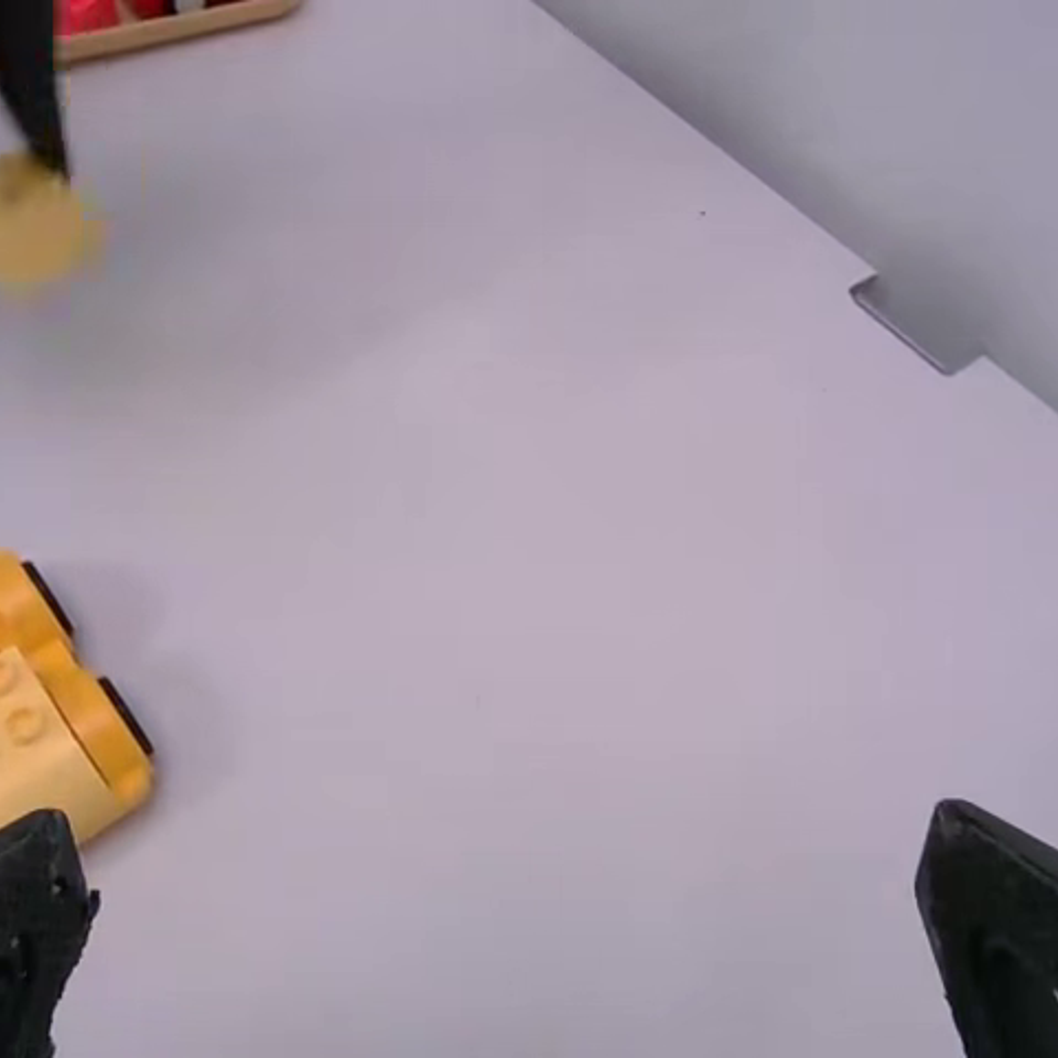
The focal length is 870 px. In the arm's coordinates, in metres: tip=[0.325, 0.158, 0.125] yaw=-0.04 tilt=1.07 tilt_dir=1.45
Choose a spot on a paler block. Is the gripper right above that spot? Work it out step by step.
Paler block: pixel (7, 761)
Going straight down, the gripper lands at: (417, 1020)
Error right in the image ≈ -0.105 m
Error up in the image ≈ 0.049 m
Image right, in the arm's axes = (cos(yaw), sin(yaw)) = (cos(-0.04), sin(-0.04)) = (0.999, -0.040)
Image up, in the arm's axes = (-sin(yaw), cos(yaw)) = (0.040, 0.999)
Move = error right * image right + error up * image up = -0.105 * (0.999, -0.040) + 0.049 * (0.040, 0.999) = (-0.103, 0.053) m
Target = tip + move = (0.325, 0.158) + (-0.103, 0.053) = (0.222, 0.211) m
Distance to move = sqrt((-0.103)^2 + 0.053^2) = 0.116 m
Lined up (within 0.02 m)? 0.116 >= 0.02, so no
